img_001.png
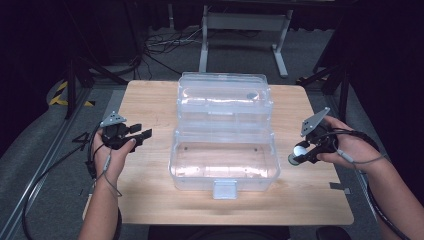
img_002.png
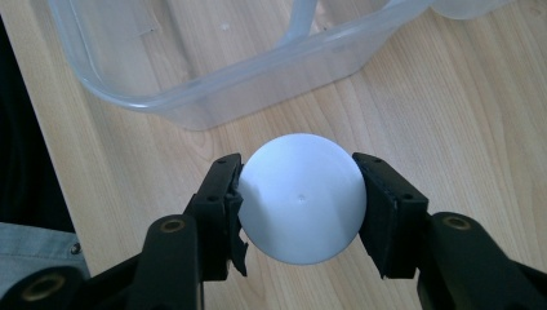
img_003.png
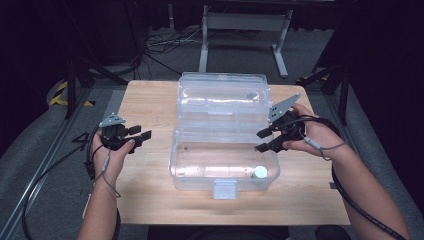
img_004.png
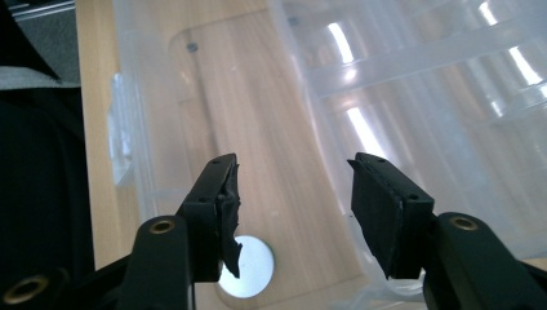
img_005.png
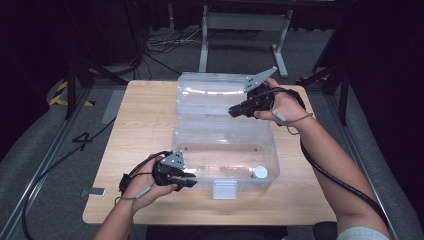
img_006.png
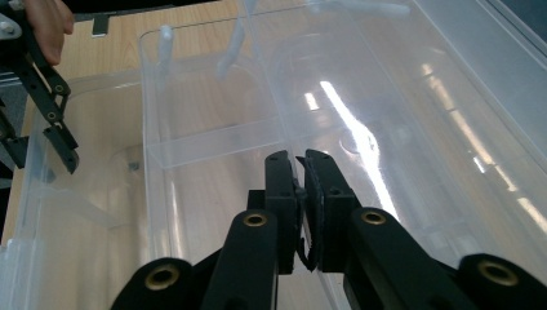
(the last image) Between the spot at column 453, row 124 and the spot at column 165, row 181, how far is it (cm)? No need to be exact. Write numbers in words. Thirty-five centimetres
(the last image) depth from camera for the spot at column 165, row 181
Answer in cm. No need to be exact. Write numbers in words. Thirty-one centimetres
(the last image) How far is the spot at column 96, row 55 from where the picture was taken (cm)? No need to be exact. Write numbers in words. Forty centimetres
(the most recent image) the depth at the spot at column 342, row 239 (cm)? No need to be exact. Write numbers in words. Eight centimetres
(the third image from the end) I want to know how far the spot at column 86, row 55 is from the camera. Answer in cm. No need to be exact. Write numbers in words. Thirty-two centimetres
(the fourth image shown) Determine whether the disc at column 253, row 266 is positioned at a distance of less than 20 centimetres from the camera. Nope
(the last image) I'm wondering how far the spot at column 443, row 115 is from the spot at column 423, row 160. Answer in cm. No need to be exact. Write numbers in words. Eight centimetres
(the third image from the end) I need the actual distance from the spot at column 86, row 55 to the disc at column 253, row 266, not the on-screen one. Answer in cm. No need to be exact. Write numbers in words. Thirty centimetres
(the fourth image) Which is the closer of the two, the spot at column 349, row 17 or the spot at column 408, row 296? The spot at column 408, row 296
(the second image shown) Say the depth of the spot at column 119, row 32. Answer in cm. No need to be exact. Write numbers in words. Twenty-three centimetres
